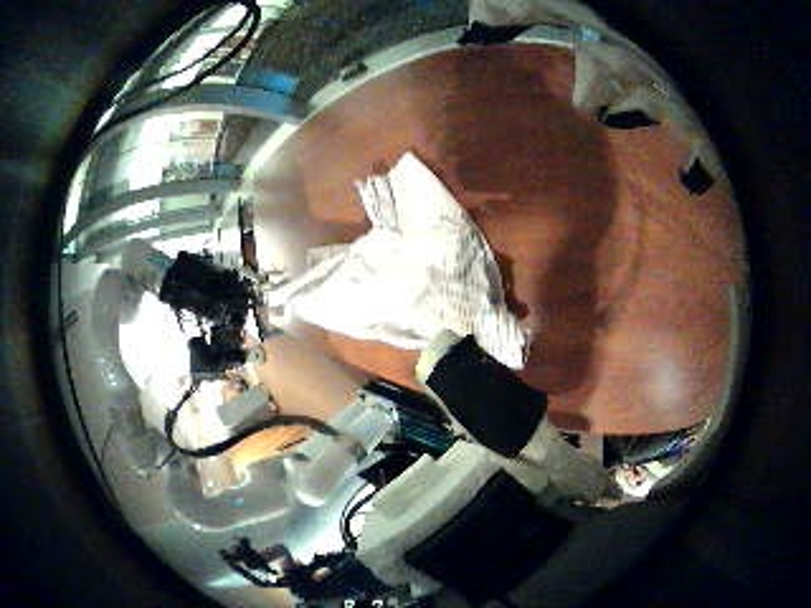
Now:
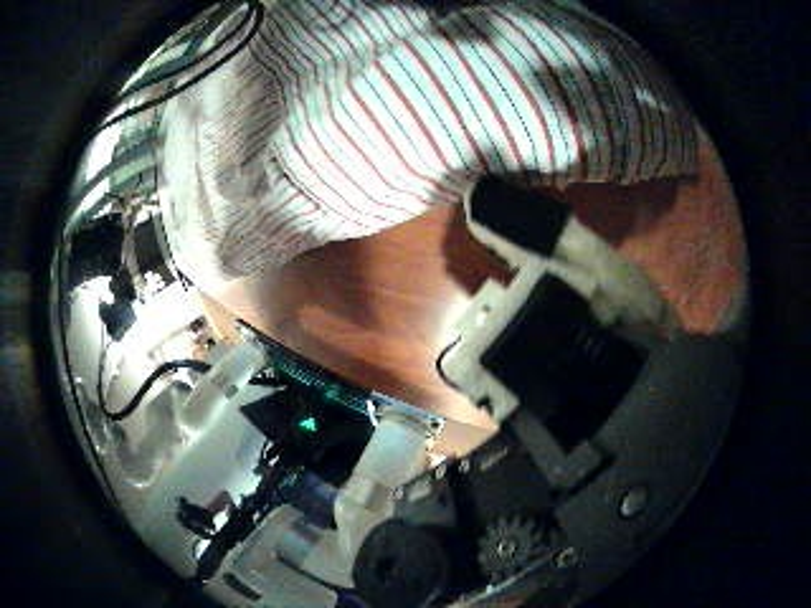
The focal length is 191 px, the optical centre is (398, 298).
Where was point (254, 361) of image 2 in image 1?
[384, 425]
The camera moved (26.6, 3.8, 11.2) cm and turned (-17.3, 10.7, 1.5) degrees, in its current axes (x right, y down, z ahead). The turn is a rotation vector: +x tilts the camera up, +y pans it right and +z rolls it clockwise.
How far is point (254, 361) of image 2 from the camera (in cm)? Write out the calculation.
Match in image 1: (384, 425)
Lens distortion: too large to triangulate
Depth ≈ 43.0 cm
